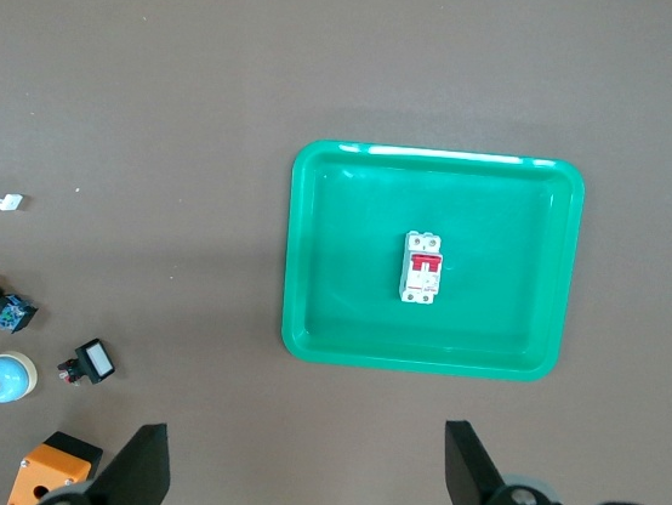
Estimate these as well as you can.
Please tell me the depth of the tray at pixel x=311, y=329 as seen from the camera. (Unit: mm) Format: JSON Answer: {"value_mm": 590}
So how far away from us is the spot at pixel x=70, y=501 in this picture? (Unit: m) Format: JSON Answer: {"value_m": 0.105}
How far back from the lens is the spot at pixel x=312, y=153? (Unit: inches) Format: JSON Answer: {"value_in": 21.1}
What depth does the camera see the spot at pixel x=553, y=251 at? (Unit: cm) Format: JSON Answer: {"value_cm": 54.9}
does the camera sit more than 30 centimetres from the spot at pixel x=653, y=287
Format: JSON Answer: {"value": true}
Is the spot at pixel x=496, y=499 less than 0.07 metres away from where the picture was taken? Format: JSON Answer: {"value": false}
